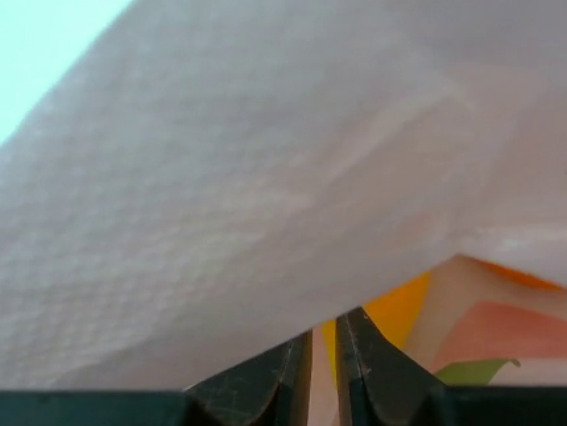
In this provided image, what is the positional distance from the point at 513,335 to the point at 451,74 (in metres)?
0.12

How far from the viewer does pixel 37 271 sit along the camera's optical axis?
260 millimetres

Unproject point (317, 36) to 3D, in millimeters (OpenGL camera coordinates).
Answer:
(16, 80, -238)

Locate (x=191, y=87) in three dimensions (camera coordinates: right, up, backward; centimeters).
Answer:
(-4.2, 5.8, -24.9)

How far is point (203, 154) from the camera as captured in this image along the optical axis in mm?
243

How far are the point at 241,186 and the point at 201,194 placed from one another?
0.02 meters

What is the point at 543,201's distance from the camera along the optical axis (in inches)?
9.03

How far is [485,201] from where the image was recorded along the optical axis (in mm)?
231

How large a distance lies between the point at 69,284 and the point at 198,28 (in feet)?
0.44

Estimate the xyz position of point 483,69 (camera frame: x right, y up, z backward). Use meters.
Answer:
(0.094, 0.068, -0.240)

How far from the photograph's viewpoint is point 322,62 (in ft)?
0.78

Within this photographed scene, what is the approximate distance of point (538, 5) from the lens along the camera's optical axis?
23.6 cm

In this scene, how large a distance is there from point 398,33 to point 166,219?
0.447ft

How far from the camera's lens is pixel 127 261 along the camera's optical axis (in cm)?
24.3

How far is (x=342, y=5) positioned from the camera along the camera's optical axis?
0.784 ft

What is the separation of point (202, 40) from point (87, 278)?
12.4 cm

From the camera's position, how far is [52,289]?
255mm

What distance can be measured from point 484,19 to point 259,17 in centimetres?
10.4
